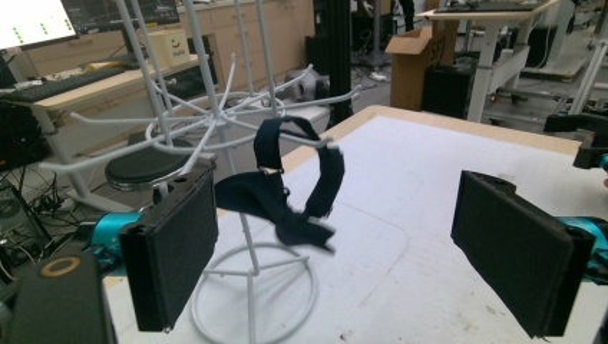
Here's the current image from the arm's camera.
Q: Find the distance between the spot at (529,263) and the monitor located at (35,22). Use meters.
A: 1.77 m
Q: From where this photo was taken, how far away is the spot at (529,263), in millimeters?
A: 69 mm
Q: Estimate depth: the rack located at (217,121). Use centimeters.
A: 23 cm
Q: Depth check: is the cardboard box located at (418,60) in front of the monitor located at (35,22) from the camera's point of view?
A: no
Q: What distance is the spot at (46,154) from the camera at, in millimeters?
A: 2206 mm
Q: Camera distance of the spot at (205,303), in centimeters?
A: 33 cm
